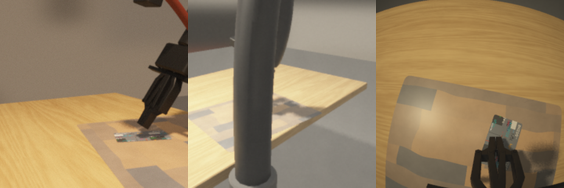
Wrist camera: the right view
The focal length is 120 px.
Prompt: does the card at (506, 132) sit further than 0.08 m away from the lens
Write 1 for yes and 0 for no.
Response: 1

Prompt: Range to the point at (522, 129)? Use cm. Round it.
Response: The camera is 19 cm from the point at (522, 129).

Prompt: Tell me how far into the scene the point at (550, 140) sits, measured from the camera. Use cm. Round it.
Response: The depth is 18 cm.

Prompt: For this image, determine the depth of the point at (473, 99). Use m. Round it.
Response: Its depth is about 0.21 m.

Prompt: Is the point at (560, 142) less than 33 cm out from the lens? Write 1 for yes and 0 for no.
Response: 1

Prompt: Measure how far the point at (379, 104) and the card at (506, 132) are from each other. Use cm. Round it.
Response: roughly 26 cm

